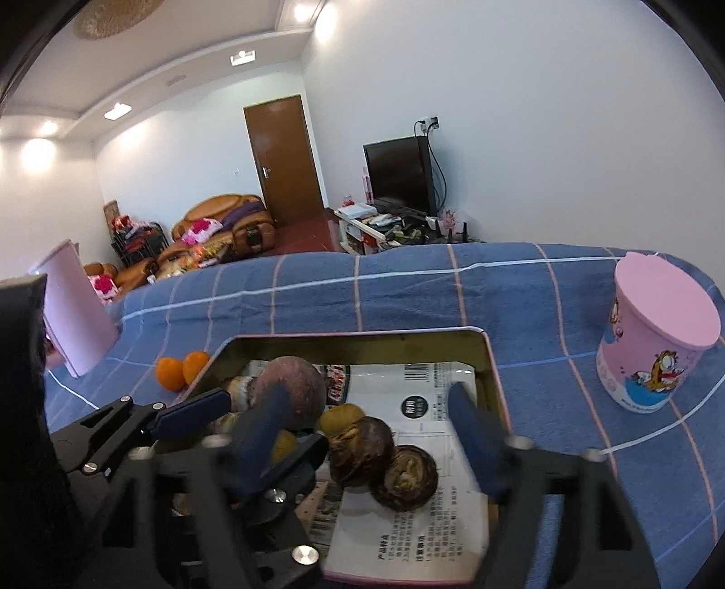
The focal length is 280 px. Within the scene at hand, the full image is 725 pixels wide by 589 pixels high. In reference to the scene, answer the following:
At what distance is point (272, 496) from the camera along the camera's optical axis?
8.0 centimetres

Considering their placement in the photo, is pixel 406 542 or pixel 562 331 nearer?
pixel 406 542

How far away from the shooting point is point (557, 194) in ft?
2.532

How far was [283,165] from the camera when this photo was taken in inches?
142.31

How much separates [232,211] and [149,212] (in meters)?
1.531

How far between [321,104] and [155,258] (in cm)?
288.5

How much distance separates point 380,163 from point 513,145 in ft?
3.253

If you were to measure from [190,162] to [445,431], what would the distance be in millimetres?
4487

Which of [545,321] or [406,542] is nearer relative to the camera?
[406,542]

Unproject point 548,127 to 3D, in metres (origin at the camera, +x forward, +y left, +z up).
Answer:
(0.667, -0.649, 0.656)

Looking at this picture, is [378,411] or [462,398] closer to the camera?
[462,398]

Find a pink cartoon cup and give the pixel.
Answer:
[657,335]

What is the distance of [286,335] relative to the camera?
204mm

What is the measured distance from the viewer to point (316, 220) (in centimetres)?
401.5

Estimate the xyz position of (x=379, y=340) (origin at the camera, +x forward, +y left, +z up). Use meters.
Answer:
(0.196, -0.010, -0.020)

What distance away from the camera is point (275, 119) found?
10.686 feet

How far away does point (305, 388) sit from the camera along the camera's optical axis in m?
0.160

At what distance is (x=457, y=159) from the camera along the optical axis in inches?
47.49
